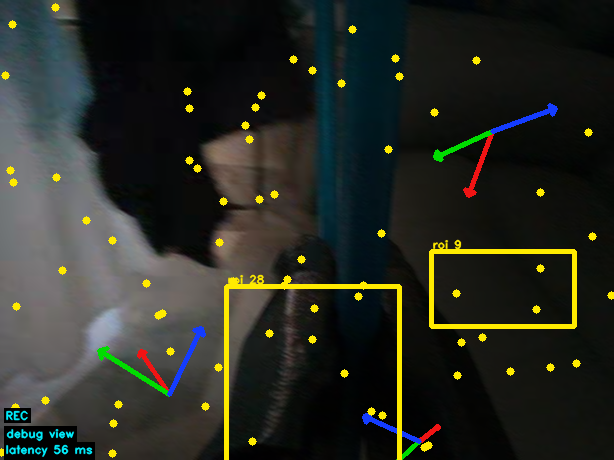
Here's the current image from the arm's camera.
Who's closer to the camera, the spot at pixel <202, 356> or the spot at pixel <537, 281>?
The spot at pixel <537, 281>
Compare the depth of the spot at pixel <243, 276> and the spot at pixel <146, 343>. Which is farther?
The spot at pixel <243, 276>
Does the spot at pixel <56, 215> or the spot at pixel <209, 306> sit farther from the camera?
The spot at pixel <209, 306>
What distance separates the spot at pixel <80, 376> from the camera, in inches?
30.2 inches
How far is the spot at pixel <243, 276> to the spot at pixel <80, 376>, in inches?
15.5 inches
